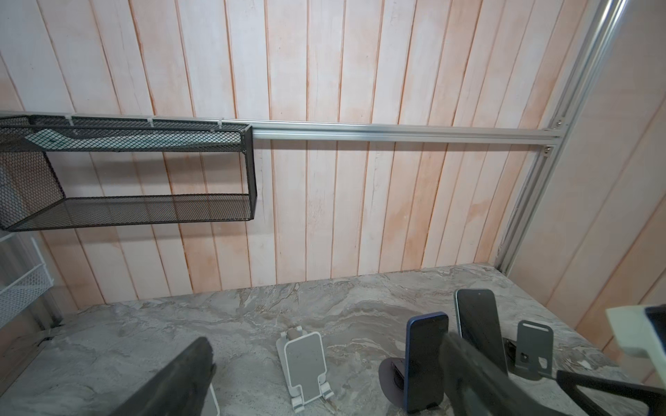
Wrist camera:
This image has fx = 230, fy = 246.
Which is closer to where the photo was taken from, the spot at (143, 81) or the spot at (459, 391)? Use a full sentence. Between the spot at (143, 81) and the spot at (459, 391), the lens is nearest to the spot at (459, 391).
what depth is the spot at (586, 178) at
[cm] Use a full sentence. The image puts the spot at (586, 178) at a depth of 55.5 cm.
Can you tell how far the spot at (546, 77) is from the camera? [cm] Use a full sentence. Relative to the camera, the spot at (546, 77) sits at a depth of 55.1 cm.
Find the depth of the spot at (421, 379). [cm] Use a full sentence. Along the camera's viewing axis, the spot at (421, 379) is 35.7 cm out.
